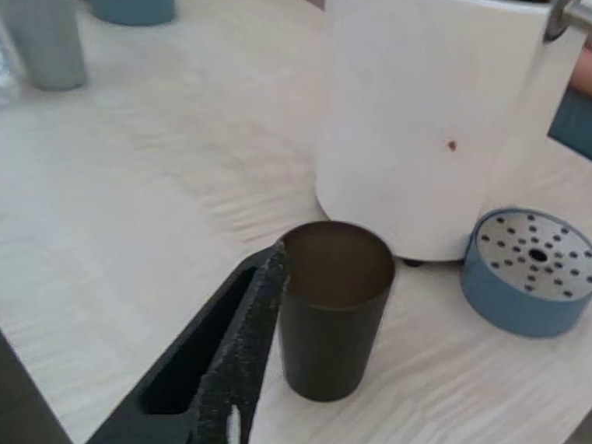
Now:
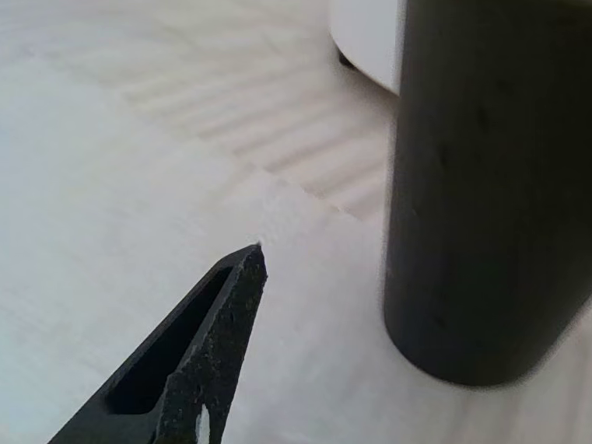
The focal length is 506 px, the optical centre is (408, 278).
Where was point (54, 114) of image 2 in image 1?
[166, 210]
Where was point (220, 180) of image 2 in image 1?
[232, 257]
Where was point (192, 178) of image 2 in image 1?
[219, 254]
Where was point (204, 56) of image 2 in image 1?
[250, 179]
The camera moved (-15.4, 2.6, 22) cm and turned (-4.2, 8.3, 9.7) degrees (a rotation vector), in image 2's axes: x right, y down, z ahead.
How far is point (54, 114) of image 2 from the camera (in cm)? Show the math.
In image 1: (166, 210)
Lens distortion: small
With the camera's turn undone = (166, 210) rotated by (4.2, -8.3, -9.7) degrees = (53, 217)
Disparity in y = 217 − 114 = 103 px
Pixels from centre = 217 − 278 = -61 px
Depth = (focal length × move down − pixels from centre × move ahead) / disparity = (506 × 2.6 − (-61) × 22) / 103 = (1315.6 − (-1342)) / 103 = 2657.6 / 103 = 25.8 cm
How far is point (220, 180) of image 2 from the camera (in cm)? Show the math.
In image 1: (232, 257)
Lens distortion: small
With the camera's turn undone = (232, 257) rotated by (4.2, -8.3, -9.7) degrees = (140, 256)
Disparity in x = 140 − 220 = -80 px
Pixels from centre = 140 − 408 = -268 px
Depth = (focal length × move right − pixels from centre × move ahead) / disparity = (506 × (-15.4) − (-268) × 22) / (-80) = (-7792.4 − (-5896)) / (-80) = -1896.4 / (-80) = 23.7 cm
